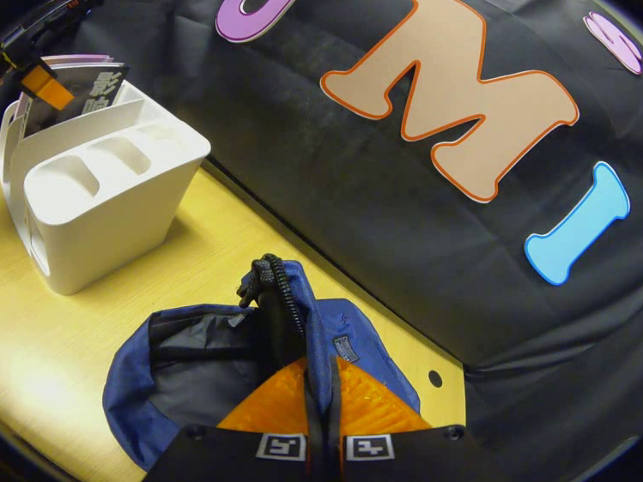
> Which is nearer to the camera, would you say: the spot at (246, 40) or the spot at (552, 286)? Tell me briefly.
It looks like the spot at (246, 40) is nearer.
> Which is nearer to the camera, would you say: the spot at (463, 287) or the spot at (304, 391)? Tell me briefly.
The closer one is the spot at (304, 391).
> From this vantage point, how far off is the spot at (514, 121)? Measure in cm. Tell me briefly.
31.2 cm from the camera.
